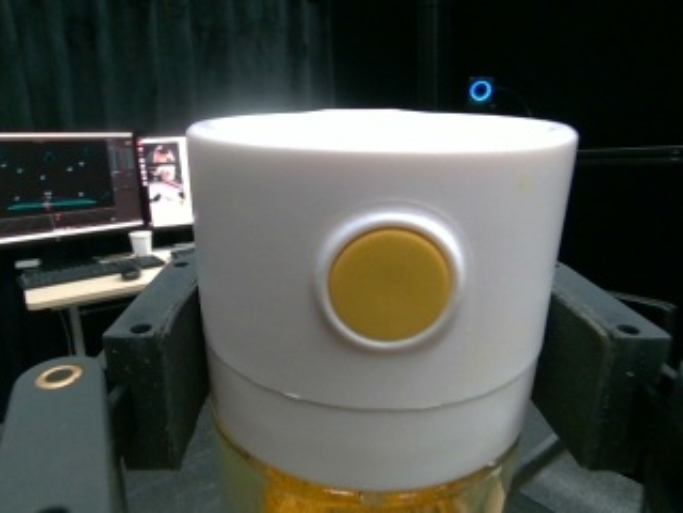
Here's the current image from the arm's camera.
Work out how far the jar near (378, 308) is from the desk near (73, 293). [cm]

about 135.1cm

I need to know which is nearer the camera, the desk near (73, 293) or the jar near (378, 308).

the jar

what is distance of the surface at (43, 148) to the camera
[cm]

about 138.9cm

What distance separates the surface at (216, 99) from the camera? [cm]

about 183.5cm

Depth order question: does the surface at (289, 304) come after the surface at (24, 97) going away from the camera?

no

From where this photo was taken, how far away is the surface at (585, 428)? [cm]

about 7.6cm

